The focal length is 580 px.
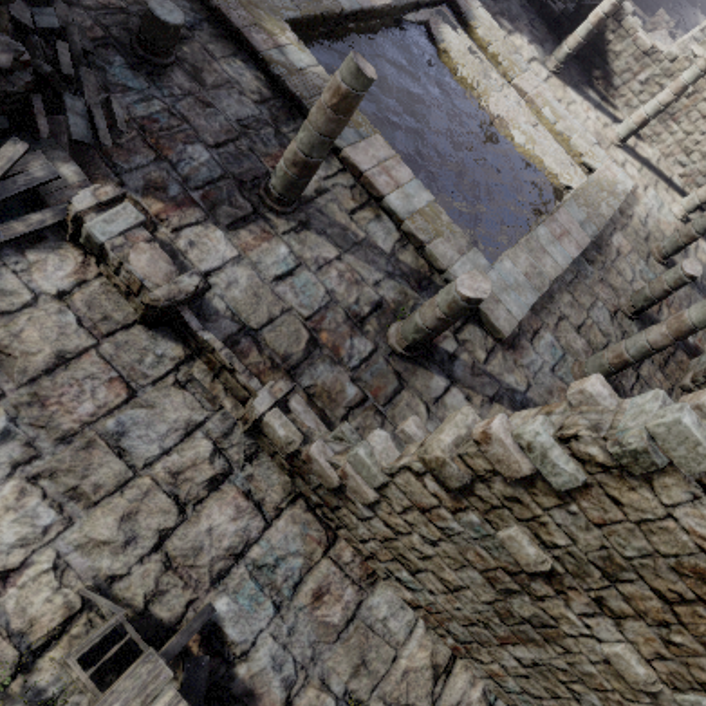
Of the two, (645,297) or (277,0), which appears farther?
(645,297)

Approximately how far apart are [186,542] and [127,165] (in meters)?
5.73

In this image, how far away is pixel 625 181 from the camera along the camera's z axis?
17.2 m

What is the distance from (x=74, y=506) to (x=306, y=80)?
8954mm

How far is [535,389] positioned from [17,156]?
9.68 meters

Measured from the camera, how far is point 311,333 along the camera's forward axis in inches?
387

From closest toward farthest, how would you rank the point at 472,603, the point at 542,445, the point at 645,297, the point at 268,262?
the point at 542,445
the point at 472,603
the point at 268,262
the point at 645,297

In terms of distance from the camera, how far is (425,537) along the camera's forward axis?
741 cm

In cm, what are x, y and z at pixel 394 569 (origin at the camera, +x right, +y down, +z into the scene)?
(64, 298, 833)

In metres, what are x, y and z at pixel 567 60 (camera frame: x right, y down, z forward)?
(7.45, -10.16, 18.37)

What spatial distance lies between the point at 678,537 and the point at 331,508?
15.6 ft

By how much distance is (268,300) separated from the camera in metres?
9.69

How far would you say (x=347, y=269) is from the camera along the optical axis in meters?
10.7

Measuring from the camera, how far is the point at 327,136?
29.1 ft

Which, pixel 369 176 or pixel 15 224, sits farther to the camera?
pixel 369 176

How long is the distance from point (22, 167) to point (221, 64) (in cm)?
469

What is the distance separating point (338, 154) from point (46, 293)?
6.03 metres

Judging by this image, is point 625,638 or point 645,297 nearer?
point 625,638

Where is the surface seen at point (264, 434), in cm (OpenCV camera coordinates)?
(-115, 109, 842)

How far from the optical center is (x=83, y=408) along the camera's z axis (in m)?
7.87

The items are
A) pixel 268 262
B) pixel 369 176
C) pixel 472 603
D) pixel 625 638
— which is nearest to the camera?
pixel 625 638

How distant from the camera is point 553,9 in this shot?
20009 mm

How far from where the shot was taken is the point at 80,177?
29.1 ft
